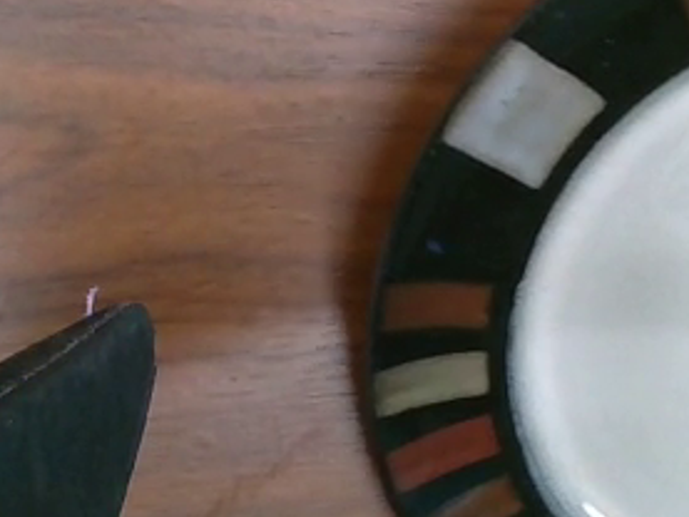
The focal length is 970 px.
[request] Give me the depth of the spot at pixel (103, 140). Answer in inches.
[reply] 8.1 in.
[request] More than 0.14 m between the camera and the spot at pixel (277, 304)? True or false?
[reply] True.
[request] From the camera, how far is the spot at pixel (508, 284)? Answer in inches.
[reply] 8.6 in.
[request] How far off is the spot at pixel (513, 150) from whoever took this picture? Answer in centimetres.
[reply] 20.2 cm.
